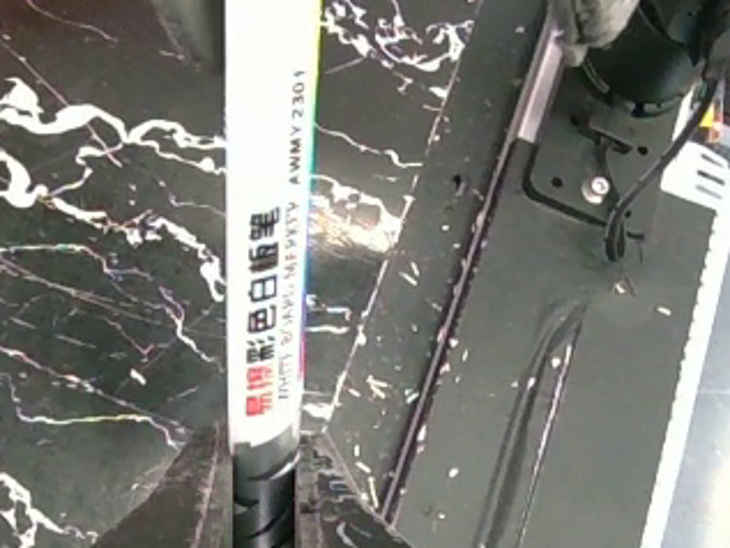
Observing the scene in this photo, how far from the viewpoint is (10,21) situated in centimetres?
45.1

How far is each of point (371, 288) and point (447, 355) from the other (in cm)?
5.0

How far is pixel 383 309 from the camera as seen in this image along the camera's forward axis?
0.45 meters

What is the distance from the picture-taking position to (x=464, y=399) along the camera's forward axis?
44.3cm

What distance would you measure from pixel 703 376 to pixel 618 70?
0.543ft

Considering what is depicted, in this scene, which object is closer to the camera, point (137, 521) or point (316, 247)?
point (137, 521)

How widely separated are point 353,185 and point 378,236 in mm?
30

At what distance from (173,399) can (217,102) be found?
0.16 meters

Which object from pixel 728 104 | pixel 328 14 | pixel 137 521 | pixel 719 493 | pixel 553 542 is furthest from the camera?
pixel 728 104

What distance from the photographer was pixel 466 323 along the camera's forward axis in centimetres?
45.7

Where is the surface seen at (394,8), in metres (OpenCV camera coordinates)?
(0.015, -0.147, 0.512)

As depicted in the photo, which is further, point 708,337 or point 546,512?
point 708,337

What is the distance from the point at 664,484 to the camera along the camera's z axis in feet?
1.48

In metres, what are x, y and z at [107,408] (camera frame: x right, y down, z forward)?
(-0.118, 0.062, 0.399)

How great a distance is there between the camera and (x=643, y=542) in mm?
438

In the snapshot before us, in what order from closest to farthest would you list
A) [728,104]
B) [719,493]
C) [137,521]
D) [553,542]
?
[137,521]
[553,542]
[719,493]
[728,104]

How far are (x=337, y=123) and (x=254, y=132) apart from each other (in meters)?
0.38

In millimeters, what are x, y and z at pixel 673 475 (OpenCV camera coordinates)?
(151, 100, 454)

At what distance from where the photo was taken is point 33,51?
1.472 feet

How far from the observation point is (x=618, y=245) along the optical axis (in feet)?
1.59

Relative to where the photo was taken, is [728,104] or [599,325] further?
[728,104]

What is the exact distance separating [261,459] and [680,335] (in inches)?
15.73

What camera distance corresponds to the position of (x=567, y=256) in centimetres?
48.0
